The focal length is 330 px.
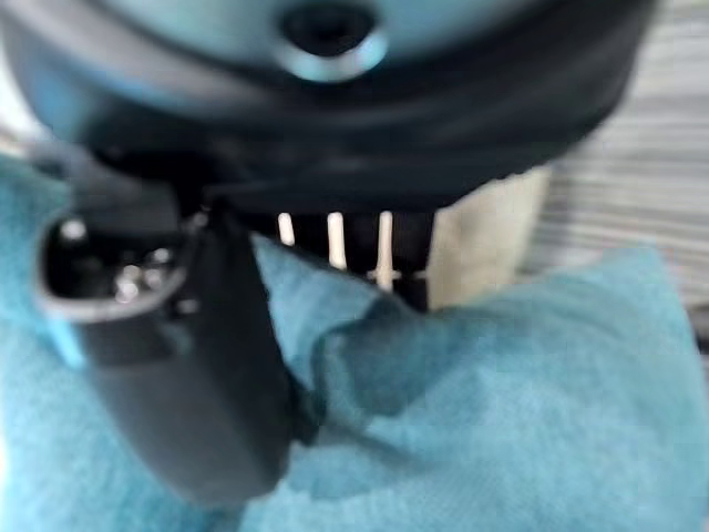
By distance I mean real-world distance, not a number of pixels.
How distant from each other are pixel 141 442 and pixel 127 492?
0.011 m

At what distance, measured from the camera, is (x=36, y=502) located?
0.078 m

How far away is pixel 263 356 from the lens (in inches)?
3.10

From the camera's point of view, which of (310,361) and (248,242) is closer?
(248,242)

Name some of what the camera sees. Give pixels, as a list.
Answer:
- blue cushion [499, 410]

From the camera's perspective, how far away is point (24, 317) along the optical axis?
84mm

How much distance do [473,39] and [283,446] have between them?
96mm

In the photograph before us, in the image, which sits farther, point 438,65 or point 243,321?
point 243,321

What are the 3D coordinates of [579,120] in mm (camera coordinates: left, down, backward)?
(-41, -29, -61)

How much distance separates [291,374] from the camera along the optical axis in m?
0.107

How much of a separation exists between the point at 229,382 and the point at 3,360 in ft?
0.139

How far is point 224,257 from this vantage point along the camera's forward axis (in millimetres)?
65

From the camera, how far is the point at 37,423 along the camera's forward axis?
6.1 centimetres

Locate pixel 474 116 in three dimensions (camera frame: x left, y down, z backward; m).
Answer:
(-0.019, -0.025, -0.053)

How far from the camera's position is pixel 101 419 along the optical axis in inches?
2.56

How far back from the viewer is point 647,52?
45.2cm
